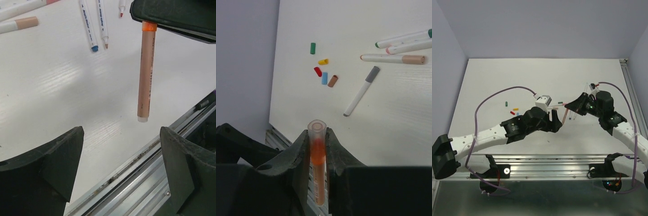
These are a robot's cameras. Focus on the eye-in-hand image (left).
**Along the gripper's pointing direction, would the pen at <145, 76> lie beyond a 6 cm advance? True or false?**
False

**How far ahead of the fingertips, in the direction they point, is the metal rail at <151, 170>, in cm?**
5.1 cm

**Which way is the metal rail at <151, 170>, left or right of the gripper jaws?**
Right

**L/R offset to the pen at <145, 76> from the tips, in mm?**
20 mm right

